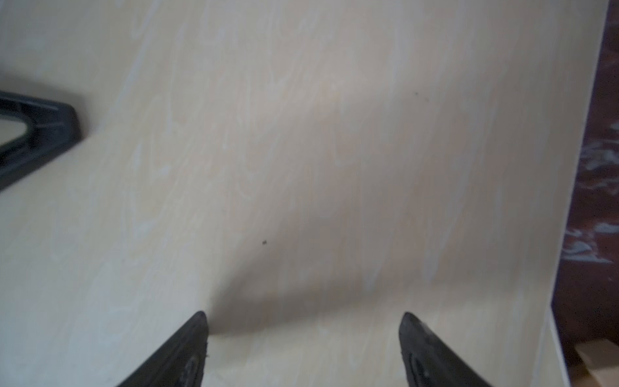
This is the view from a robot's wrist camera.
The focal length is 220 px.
The distance from the camera to the surface at (183, 40) is 101 millimetres.
The distance from the camera to the surface at (92, 361) is 98 millimetres.
The distance from the camera to the surface at (293, 23) is 108 millimetres.
The distance from the camera to the surface at (487, 203) is 122 millimetres.
The distance from the camera to the surface at (365, 356) is 116 millimetres.
